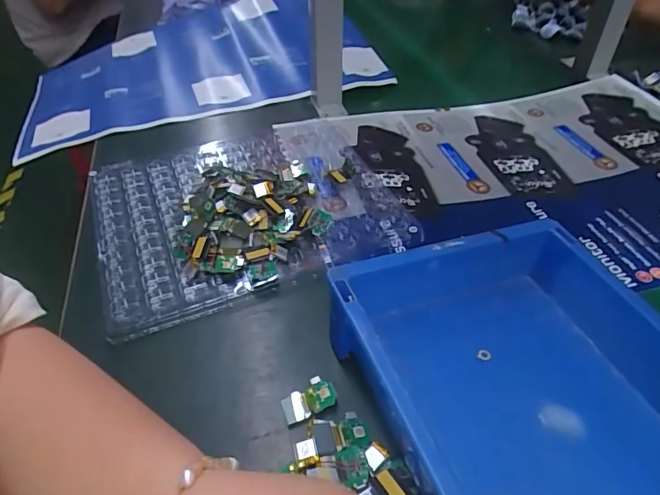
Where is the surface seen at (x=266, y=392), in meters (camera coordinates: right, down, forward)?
(-0.047, 0.108, 0.345)

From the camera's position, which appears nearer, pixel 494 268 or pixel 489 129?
pixel 494 268

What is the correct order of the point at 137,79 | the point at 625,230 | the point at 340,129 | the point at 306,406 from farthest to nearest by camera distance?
the point at 137,79, the point at 340,129, the point at 625,230, the point at 306,406

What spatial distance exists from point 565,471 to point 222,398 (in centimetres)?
23.2

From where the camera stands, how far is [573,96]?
2.383ft

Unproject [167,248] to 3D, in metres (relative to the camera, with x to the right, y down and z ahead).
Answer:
(-0.158, 0.001, 0.451)

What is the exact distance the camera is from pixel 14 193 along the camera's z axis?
191.1cm

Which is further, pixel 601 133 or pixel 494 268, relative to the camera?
pixel 601 133

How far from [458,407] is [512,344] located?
79 millimetres

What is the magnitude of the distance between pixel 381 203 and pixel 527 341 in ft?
0.669

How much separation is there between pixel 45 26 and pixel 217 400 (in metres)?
1.356

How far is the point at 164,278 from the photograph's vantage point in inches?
16.71

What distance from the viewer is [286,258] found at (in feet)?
1.417

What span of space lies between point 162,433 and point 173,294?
0.539 feet

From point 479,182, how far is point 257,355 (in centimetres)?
34.3

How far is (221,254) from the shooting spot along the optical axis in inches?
17.03

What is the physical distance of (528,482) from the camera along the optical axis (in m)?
0.280

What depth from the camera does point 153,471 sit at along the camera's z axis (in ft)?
0.776

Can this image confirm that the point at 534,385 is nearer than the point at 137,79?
Yes

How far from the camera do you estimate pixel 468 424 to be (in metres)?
0.307

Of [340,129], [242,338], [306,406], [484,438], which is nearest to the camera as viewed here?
[484,438]

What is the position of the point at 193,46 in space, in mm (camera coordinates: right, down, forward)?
(-257, -380, 879)

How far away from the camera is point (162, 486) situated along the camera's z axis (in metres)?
0.230
